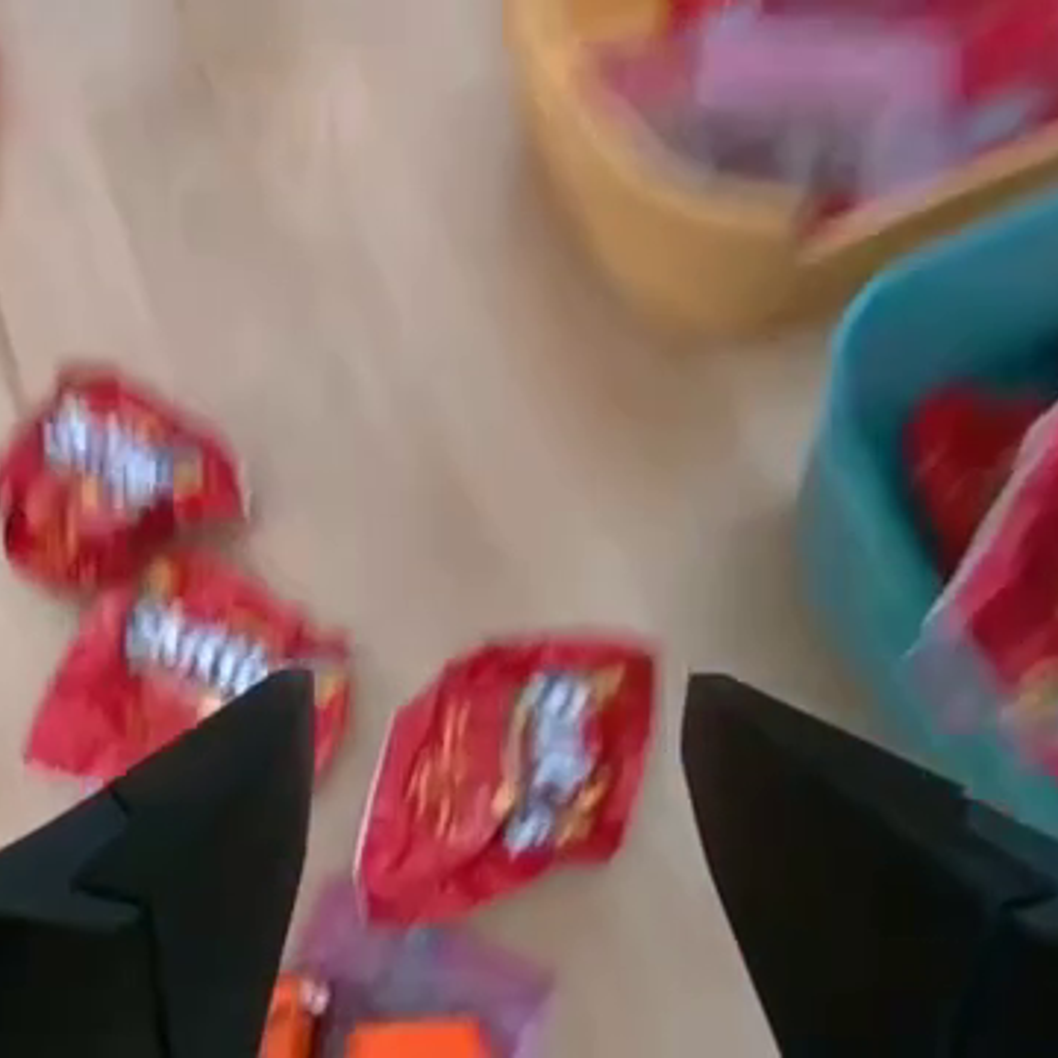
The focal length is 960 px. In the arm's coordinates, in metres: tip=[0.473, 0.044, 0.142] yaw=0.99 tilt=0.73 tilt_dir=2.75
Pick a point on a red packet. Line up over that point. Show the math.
Red packet: pixel (515, 768)
Spot straight below the gripper: (545, 798)
Offset right in the image ≈ -0.007 m
Offset up in the image ≈ 0.007 m
Image right, in the arm's axes = (cos(yaw), sin(yaw)) = (cos(0.99), sin(0.99)) = (0.549, 0.836)
Image up, in the arm's axes = (-sin(yaw), cos(yaw)) = (-0.836, 0.549)
Move = offset right · image right + offset up · image up = -0.007 · (0.549, 0.836) + 0.007 · (-0.836, 0.549) = (-0.010, -0.002) m
Goal = tip + move = (0.473, 0.044) + (-0.010, -0.002) = (0.463, 0.042) m
Distance to move = √((-0.010)² + (-0.002)²) = 0.010 m
Lined up already (within 0.02 m)? 0.010 < 0.02, so yes
